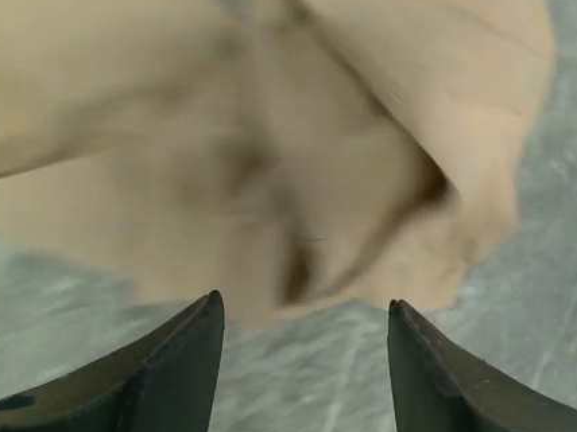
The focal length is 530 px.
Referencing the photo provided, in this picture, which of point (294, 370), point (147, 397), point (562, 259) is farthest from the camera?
point (562, 259)

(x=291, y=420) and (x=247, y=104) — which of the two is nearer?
(x=247, y=104)

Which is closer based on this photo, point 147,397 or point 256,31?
point 147,397

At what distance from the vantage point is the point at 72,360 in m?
0.26

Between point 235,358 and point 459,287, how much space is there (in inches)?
6.81

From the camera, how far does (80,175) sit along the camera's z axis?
9.65 inches

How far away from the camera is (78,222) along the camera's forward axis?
0.819 ft

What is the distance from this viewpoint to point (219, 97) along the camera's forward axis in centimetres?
24.9

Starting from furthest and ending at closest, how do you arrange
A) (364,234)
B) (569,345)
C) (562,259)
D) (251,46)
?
1. (569,345)
2. (562,259)
3. (251,46)
4. (364,234)

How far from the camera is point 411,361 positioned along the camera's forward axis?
105 millimetres

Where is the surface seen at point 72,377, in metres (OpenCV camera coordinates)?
(-0.036, 0.027, 0.089)

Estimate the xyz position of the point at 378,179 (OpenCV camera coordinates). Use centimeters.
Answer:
(4.0, -1.6, 23.6)

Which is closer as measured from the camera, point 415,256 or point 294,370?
point 294,370

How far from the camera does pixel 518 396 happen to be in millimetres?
78

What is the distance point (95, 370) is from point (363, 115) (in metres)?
0.18

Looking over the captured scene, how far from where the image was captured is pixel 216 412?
30.7cm

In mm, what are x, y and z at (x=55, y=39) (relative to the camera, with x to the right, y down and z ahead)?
(-96, -73, 229)

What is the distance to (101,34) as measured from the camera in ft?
0.77

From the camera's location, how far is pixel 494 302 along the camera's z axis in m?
0.40

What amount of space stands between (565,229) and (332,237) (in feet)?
0.91

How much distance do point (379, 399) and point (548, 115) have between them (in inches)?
9.39

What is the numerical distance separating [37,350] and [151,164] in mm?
104

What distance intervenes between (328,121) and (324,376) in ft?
0.58
